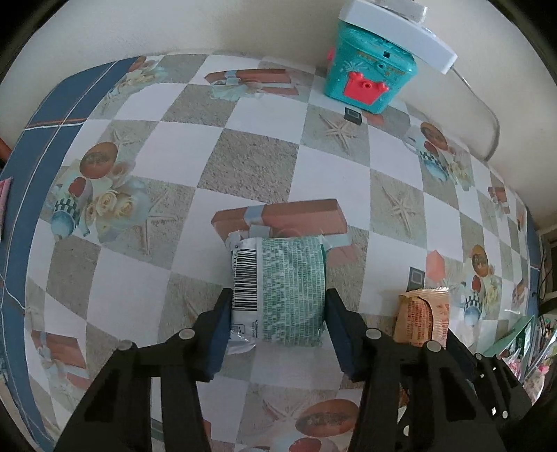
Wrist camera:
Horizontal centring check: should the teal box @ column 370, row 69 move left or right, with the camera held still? left
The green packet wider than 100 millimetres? no
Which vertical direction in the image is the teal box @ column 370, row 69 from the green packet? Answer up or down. up
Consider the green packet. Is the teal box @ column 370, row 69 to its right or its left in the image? right
